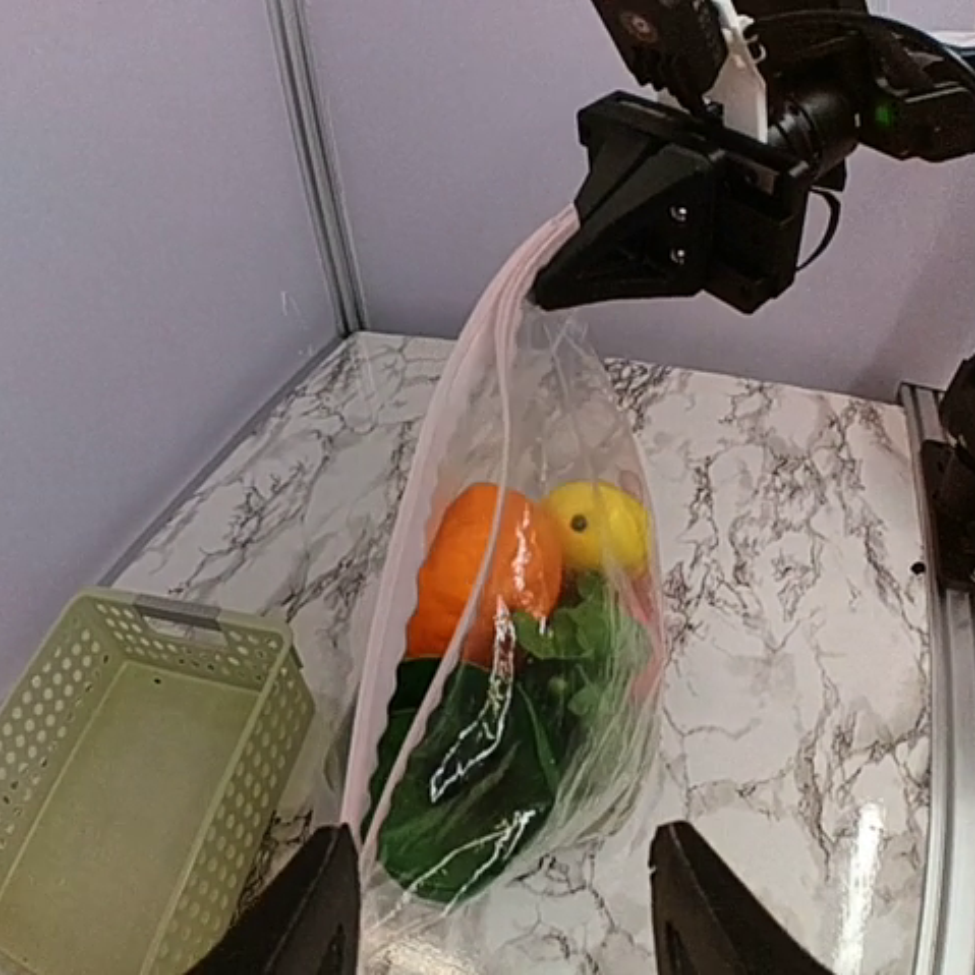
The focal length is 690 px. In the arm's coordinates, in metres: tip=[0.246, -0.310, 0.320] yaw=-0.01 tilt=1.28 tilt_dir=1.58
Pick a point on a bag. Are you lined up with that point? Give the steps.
Bag: pixel (505, 719)
Going straight down, the gripper lands: below the image
Gap right in the image ≈ -0.008 m
Gap up in the image ≈ 0.085 m
Image right, in the arm's axes = (cos(yaw), sin(yaw)) = (cos(-0.01), sin(-0.01)) = (1.000, -0.010)
Image up, in the arm's axes = (-sin(yaw), cos(yaw)) = (0.010, 1.000)
Move = gap right × image right + gap up × image up = -0.008 × (1.000, -0.010) + 0.085 × (0.010, 1.000) = (-0.007, 0.085) m
Target = tip + move = (0.246, -0.310) + (-0.007, 0.085) = (0.239, -0.225) m
Length of the move = √((-0.007)² + 0.085²) = 0.085 m
Lined up (within 0.02 m)? 0.085 ≥ 0.02, so no
